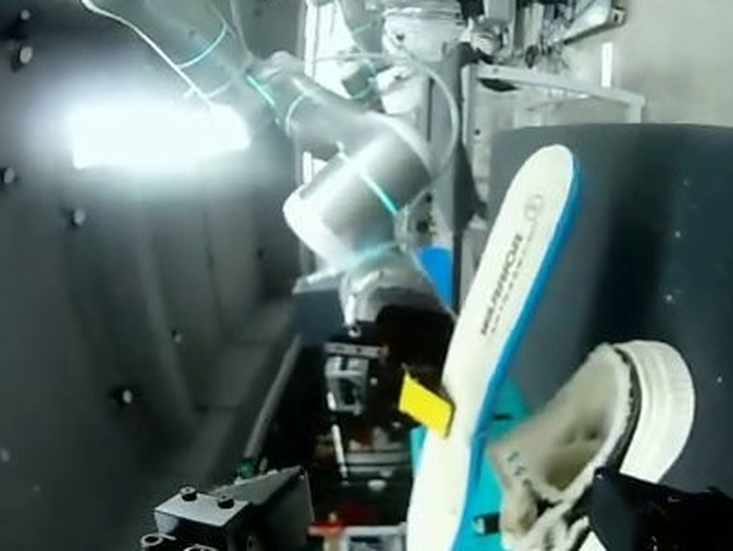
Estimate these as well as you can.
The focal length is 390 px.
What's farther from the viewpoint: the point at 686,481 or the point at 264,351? The point at 264,351.
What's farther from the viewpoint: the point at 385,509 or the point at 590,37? The point at 385,509.
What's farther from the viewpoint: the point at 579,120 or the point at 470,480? The point at 579,120.
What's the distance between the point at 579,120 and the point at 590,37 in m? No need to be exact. 0.5 meters.
